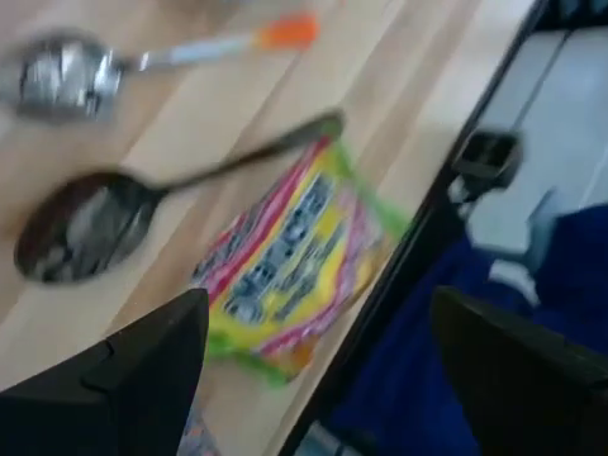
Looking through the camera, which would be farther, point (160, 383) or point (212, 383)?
point (212, 383)

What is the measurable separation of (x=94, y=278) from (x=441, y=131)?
11.84 inches

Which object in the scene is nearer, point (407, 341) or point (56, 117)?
point (56, 117)

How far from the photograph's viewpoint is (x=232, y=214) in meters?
0.235

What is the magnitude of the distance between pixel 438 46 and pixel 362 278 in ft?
0.683

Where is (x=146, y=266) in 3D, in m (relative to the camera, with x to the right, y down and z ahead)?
(-0.081, 0.020, 0.206)

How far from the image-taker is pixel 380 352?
2.099 ft

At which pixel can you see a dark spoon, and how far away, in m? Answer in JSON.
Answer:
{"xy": [91, 228], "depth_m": 0.163}

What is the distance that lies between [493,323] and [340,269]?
0.144 m

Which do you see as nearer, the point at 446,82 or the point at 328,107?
the point at 328,107

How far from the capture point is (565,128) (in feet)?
9.064

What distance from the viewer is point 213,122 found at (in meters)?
0.213

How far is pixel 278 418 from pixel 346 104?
234 mm

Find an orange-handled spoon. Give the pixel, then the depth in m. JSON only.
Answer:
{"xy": [65, 77], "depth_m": 0.146}

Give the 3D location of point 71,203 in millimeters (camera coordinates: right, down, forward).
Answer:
(-92, -10, 157)

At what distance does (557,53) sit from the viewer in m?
2.399

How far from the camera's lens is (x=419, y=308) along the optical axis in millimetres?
636

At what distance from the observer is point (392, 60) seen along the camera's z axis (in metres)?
0.298

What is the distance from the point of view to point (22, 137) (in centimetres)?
15.7
